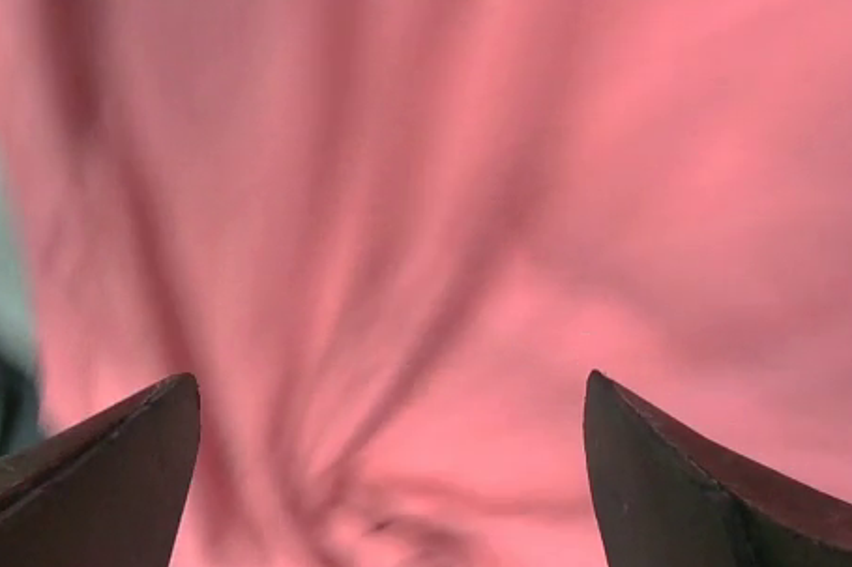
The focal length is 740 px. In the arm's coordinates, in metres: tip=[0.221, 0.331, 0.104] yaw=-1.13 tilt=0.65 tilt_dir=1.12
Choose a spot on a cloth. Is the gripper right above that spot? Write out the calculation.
Cloth: pixel (381, 145)
Spot straight below the gripper: (524, 263)
Error right in the picture: about -0.048 m
Error up in the picture: about 0.032 m
Picture right, in the arm's axes = (cos(yaw), sin(yaw)) = (cos(-1.13), sin(-1.13)) = (0.427, -0.904)
Picture up, in the arm's axes = (-sin(yaw), cos(yaw)) = (0.904, 0.427)
Move = error right * picture right + error up * picture up = -0.048 * (0.427, -0.904) + 0.032 * (0.904, 0.427) = (0.008, 0.057) m
New position = tip + move = (0.221, 0.331) + (0.008, 0.057) = (0.229, 0.388) m
Distance to move = sqrt(0.008^2 + 0.057^2) = 0.058 m
Lined up (within 0.02 m)? 0.058 >= 0.02, so no
